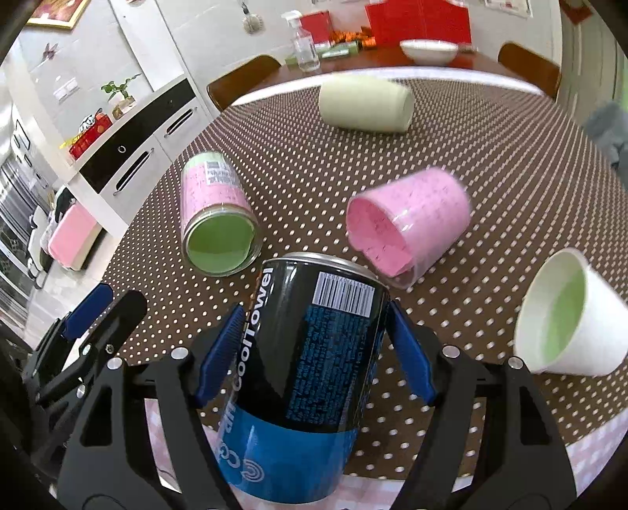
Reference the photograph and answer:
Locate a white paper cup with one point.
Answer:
[565,314]

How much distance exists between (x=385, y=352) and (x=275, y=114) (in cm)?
43.7

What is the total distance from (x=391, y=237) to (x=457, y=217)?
5.3cm

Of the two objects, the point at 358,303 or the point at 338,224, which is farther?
the point at 338,224

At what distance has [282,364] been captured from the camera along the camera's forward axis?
0.08 metres

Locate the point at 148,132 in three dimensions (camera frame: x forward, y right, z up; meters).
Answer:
(0.927, -0.852, 0.560)

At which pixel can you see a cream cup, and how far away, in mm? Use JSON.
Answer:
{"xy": [364, 104], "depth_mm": 246}

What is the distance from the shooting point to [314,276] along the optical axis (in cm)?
9.3

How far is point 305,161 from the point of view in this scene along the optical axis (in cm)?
28.5

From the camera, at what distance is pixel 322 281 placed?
93 millimetres

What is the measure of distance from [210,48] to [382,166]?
54.86 inches

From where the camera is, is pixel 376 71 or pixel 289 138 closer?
pixel 289 138

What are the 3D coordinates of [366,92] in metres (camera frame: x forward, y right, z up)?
(0.238, 0.059, 0.174)

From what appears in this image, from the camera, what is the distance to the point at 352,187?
236 mm

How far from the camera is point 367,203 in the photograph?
0.502 ft

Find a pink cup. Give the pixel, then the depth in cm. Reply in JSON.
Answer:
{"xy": [408, 219], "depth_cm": 12.5}

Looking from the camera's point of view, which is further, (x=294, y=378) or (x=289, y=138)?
(x=289, y=138)

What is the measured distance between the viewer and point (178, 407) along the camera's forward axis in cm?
4.6

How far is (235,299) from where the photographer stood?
0.19 m

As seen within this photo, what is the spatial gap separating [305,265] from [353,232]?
0.300ft
